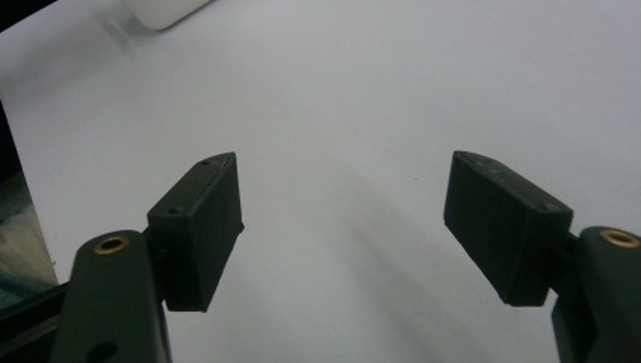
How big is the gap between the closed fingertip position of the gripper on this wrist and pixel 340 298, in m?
0.064

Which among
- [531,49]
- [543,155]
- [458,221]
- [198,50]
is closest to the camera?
[458,221]

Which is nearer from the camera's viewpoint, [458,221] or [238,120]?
[458,221]

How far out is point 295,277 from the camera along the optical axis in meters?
0.165

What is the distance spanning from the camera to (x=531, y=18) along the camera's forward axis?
228mm

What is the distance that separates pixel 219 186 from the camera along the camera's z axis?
0.088 m

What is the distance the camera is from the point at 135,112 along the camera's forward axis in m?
0.271

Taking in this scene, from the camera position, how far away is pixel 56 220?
0.742ft

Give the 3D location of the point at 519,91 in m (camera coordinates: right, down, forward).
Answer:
(0.120, -0.054, 0.196)

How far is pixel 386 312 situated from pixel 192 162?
0.520 ft

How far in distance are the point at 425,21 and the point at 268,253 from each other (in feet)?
0.685

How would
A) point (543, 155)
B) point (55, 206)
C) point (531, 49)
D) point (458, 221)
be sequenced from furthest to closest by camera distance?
point (55, 206) → point (531, 49) → point (543, 155) → point (458, 221)

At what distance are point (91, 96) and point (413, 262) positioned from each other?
31.5cm

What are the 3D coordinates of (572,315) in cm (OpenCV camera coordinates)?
(5.0, 2.7, 6.5)

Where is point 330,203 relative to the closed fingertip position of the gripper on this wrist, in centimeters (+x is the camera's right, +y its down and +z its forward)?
(-0.3, 0.6, 7.1)

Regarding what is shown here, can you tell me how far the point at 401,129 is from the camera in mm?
201

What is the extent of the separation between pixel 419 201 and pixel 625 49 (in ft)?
0.524

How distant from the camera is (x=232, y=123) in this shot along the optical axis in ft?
0.782

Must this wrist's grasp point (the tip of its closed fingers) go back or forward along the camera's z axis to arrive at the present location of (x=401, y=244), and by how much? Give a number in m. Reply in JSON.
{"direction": "forward", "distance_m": 0.050}

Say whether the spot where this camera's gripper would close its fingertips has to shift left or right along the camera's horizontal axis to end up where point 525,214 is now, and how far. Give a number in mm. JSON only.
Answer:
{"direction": "right", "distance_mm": 37}

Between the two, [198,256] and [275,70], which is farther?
[275,70]

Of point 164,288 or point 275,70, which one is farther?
point 275,70

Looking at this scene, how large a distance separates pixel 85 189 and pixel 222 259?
20.6cm

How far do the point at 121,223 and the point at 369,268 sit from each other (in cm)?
16.2

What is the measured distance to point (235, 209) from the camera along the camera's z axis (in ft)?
0.332

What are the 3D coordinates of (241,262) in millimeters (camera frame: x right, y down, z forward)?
(-42, 44, 177)

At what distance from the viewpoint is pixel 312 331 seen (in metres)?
0.149
